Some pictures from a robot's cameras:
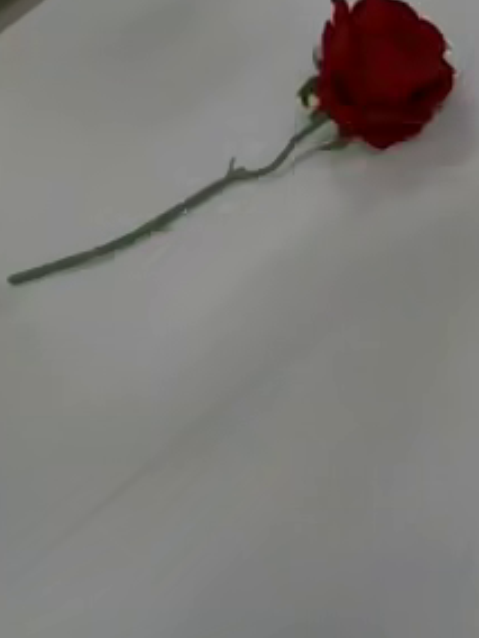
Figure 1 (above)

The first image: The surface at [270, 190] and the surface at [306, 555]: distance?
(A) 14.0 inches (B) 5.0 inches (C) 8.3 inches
(C) 8.3 inches
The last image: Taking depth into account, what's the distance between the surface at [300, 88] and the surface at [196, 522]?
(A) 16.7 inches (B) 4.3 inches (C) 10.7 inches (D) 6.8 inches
(C) 10.7 inches
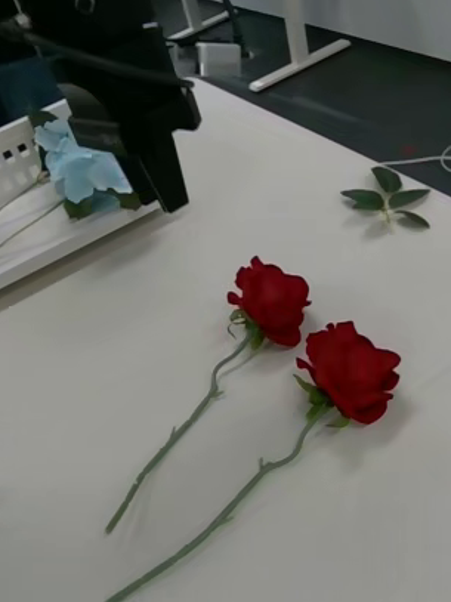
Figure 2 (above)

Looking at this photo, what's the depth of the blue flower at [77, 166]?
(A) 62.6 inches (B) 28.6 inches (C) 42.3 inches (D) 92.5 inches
(B) 28.6 inches
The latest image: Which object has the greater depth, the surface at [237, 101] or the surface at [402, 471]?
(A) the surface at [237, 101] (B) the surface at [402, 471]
(A) the surface at [237, 101]
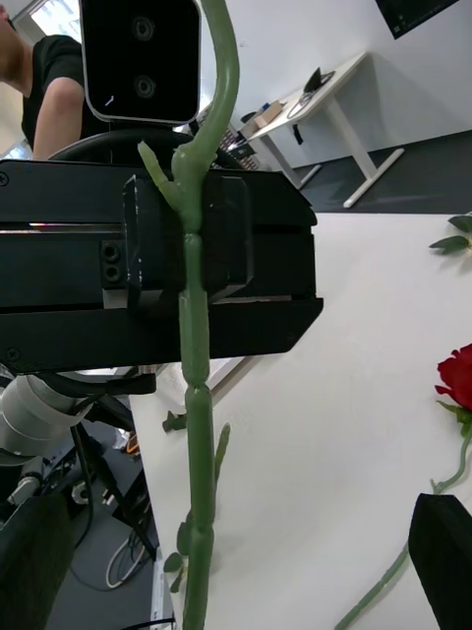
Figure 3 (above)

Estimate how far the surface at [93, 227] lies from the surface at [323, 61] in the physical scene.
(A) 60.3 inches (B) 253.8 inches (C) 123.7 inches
(C) 123.7 inches
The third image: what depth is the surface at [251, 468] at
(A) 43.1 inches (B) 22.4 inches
(B) 22.4 inches
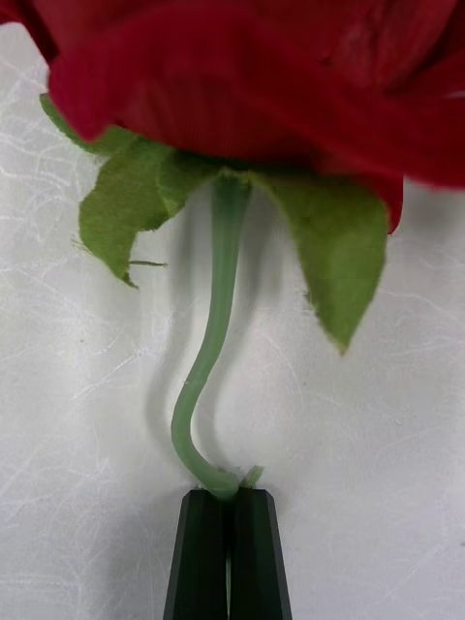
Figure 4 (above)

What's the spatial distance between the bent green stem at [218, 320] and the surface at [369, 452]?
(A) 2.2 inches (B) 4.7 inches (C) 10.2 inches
(A) 2.2 inches
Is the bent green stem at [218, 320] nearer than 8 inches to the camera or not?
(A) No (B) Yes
(B) Yes
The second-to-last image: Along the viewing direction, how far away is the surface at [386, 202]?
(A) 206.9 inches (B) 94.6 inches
(B) 94.6 inches
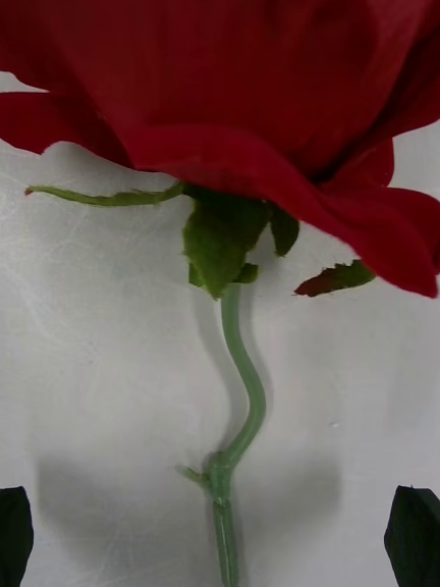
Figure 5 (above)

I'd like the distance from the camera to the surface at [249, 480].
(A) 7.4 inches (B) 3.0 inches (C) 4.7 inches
(C) 4.7 inches
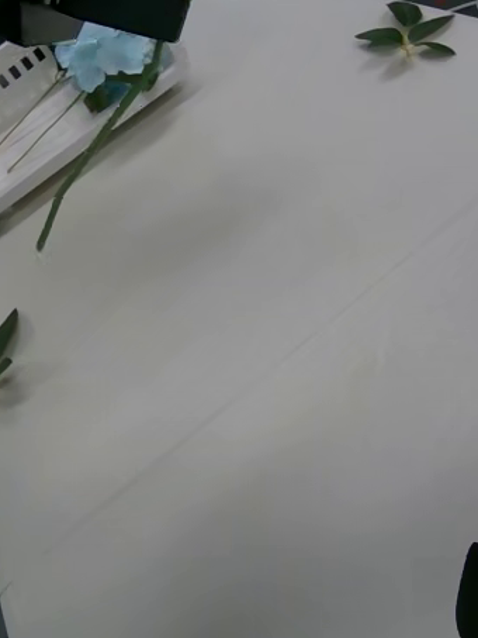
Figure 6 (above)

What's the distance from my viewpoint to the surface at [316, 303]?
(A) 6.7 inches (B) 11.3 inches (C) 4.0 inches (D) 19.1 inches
(D) 19.1 inches
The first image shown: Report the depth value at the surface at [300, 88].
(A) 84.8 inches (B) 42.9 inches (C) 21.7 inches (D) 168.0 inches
(C) 21.7 inches
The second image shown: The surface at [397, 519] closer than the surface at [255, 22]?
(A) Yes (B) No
(A) Yes
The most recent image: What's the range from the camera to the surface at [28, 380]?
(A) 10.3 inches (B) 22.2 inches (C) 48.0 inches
(B) 22.2 inches
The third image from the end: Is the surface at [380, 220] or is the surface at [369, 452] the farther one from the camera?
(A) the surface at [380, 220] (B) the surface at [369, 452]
(B) the surface at [369, 452]
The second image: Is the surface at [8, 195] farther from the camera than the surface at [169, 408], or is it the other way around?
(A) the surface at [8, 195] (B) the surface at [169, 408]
(A) the surface at [8, 195]
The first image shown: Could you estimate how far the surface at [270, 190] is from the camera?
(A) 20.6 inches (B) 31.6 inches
(A) 20.6 inches
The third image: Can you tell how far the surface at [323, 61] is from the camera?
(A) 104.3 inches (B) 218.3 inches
(A) 104.3 inches
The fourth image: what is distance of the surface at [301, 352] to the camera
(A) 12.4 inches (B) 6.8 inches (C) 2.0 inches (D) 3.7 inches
(D) 3.7 inches
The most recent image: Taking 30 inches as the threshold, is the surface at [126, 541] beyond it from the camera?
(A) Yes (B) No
(B) No
